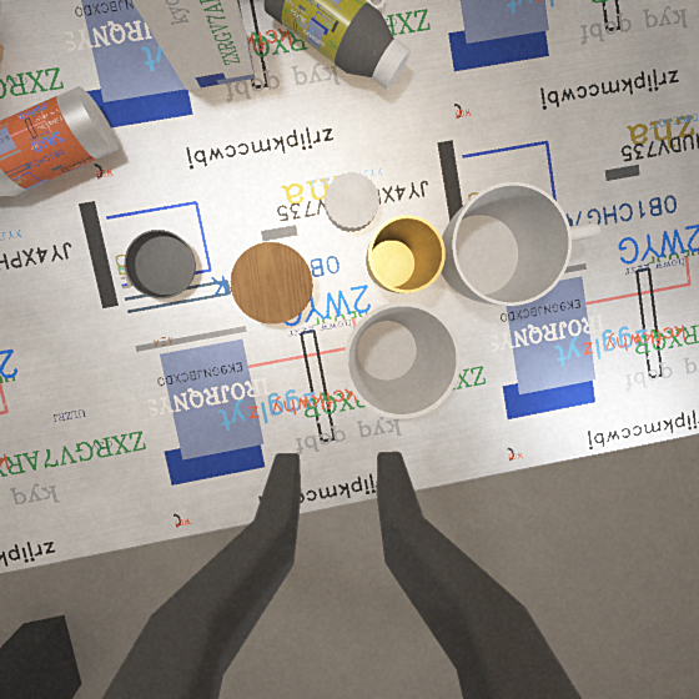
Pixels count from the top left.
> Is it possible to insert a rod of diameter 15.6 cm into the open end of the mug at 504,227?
Nope
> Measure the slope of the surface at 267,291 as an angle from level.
0°
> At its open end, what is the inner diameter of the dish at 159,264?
4.8 cm
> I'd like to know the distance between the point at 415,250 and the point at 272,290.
11.3 cm
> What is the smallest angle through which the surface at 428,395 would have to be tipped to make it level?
81°
